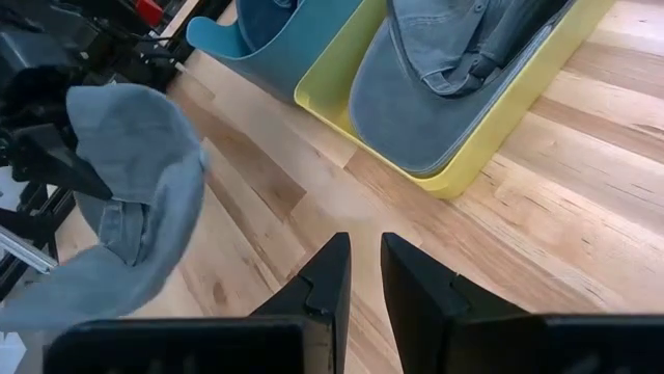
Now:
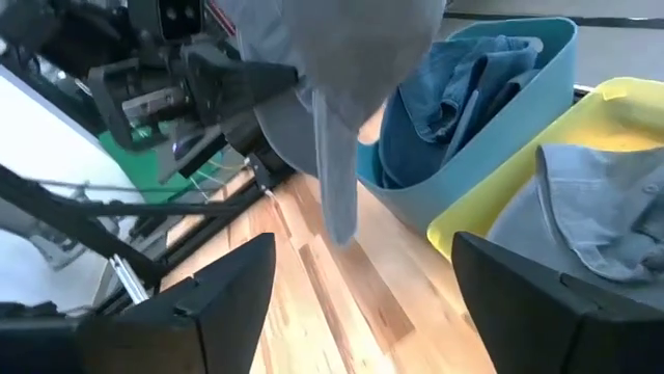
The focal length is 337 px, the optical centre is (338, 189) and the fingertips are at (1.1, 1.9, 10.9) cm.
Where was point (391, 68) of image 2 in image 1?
out of view
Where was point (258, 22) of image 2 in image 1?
out of view
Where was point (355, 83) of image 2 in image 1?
out of view
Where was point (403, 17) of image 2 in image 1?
out of view
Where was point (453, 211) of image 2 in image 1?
[316, 70]
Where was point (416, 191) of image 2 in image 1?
[269, 52]
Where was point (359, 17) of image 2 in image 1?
out of view
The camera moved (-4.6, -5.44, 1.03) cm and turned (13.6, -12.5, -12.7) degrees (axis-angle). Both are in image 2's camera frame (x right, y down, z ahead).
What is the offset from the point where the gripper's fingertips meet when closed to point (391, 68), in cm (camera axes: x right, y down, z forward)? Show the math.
In image 1: out of view, so can't triangulate
Estimated depth ≈ 13.8 cm
Right of the camera = (x - centre x) * depth / focal length = (391 - 338) * 13.8 / 337 = 2.2 cm
Down from the camera = (y - centre y) * depth / focal length = (68 - 189) * 13.8 / 337 = -5.0 cm
From the fingertips = (right, down, depth) - fingertips = (2.2, -5.0, 13.8) - (1.1, 1.9, 10.9) = (1.1, -6.9, 2.9) cm
Between the fingers? no
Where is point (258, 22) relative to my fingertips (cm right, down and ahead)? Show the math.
In image 1: out of view, so can't triangulate
Estimated depth ≈ 22.6 cm
Right of the camera = (x - centre x) * depth / focal length = (258 - 338) * 22.6 / 337 = -5.4 cm
Down from the camera = (y - centre y) * depth / focal length = (22 - 189) * 22.6 / 337 = -11.2 cm
From the fingertips = (right, down, depth) - fingertips = (-5.4, -11.2, 22.6) - (1.1, 1.9, 10.9) = (-6.5, -13.1, 11.7) cm
Between the fingers? no
